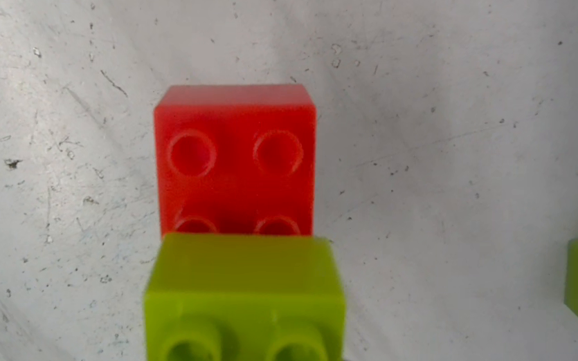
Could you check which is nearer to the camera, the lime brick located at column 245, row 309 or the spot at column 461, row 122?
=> The lime brick located at column 245, row 309.
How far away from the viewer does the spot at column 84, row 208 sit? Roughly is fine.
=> ~19 cm.
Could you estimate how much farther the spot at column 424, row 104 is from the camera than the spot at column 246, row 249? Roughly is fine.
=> ~10 cm.
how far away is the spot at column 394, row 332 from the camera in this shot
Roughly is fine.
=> ~23 cm.
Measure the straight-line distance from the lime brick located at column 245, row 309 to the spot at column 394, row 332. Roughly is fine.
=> ~17 cm.
